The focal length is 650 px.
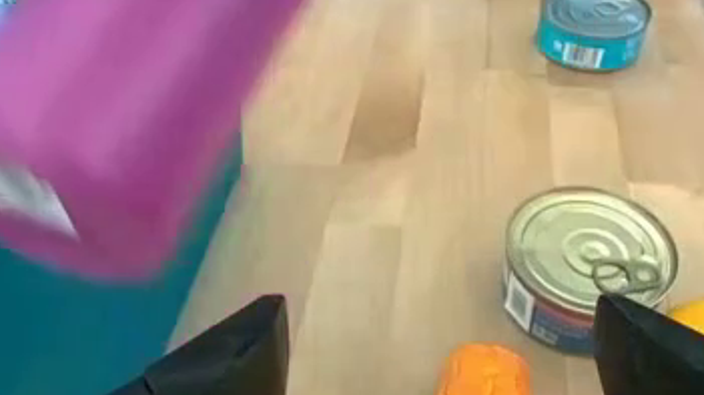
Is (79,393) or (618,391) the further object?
(79,393)

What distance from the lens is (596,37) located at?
0.498 m

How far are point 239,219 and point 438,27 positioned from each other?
269 mm

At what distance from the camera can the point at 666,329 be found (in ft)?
0.287

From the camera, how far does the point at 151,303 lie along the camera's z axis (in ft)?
1.224

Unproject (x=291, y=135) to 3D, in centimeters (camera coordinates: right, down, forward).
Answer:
(-4.3, -4.5, 47.6)

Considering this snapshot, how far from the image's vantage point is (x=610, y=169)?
1.432ft

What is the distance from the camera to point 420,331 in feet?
1.158

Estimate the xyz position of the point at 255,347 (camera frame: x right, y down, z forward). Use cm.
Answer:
(-1.2, 2.0, 8.4)

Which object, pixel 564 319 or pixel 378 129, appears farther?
pixel 378 129

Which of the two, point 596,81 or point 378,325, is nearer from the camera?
point 378,325

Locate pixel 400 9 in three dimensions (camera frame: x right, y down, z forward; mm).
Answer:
(44, -173, 598)

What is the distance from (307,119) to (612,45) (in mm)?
243

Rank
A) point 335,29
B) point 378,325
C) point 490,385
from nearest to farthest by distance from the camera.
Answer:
point 490,385, point 378,325, point 335,29

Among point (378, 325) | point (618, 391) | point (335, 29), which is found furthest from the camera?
point (335, 29)

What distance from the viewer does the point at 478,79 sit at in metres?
0.516

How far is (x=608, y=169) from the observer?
17.19 inches

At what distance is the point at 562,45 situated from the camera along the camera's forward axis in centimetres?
51.3

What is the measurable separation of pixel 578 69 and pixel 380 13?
18.5 centimetres

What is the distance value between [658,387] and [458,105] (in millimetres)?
424

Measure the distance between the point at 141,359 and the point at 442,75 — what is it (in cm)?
31.5

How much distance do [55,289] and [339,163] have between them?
0.195 m

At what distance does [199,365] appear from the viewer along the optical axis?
0.257 feet
